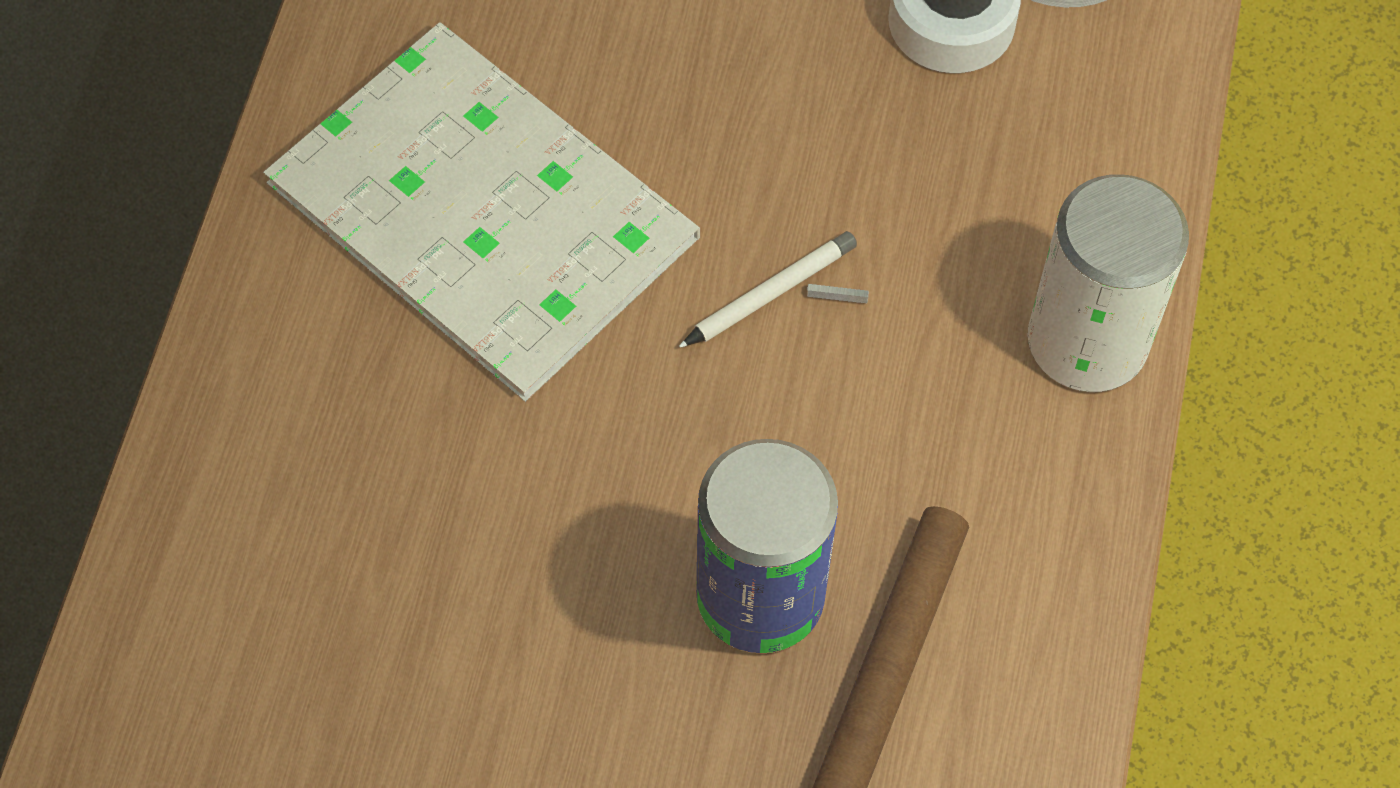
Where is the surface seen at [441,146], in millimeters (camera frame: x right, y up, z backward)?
(-145, 138, -1361)

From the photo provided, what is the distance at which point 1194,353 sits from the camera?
2034mm

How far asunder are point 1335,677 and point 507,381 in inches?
34.64

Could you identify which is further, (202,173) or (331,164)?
(202,173)

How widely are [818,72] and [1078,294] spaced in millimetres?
254

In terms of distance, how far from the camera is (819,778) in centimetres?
118.9

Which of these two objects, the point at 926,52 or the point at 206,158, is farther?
the point at 206,158

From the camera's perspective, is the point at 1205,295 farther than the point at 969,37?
Yes

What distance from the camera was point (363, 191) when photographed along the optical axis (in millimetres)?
1347

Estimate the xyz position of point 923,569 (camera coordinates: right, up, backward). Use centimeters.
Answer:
(11.3, -8.9, -123.3)

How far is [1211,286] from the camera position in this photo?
206.3 cm

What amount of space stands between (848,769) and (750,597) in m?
0.099

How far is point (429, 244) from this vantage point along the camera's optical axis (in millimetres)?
1332

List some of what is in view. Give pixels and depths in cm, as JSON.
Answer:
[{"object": "can", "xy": [1106, 282], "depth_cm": 120.2}]

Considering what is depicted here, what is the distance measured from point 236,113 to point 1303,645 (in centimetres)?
94.8

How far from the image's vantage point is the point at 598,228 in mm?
1337

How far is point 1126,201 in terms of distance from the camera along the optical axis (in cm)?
121.9

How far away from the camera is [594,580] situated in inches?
49.45
